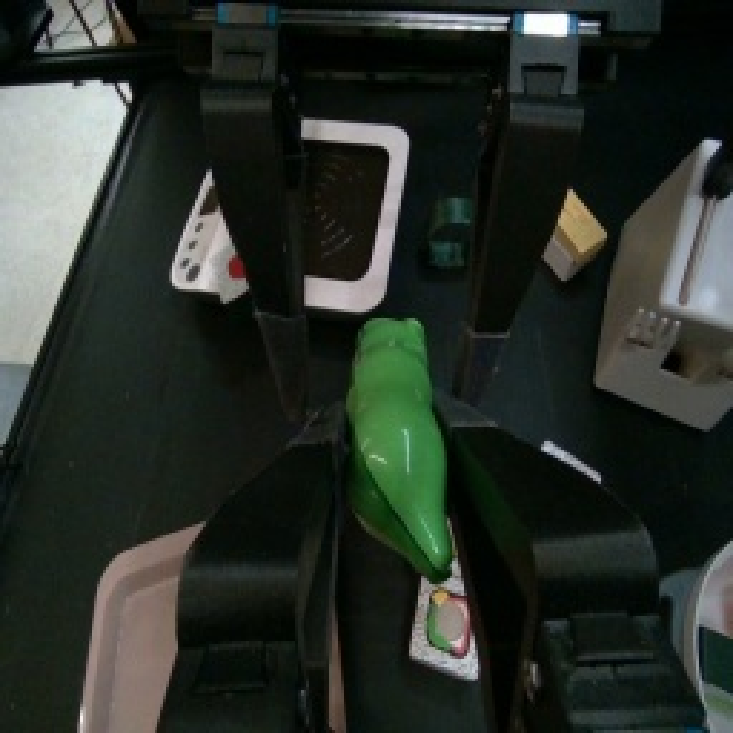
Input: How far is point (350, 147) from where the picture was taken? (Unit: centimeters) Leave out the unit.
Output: 40.1
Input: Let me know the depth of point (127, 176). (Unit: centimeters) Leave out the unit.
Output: 44.9
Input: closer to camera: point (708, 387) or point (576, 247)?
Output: point (708, 387)
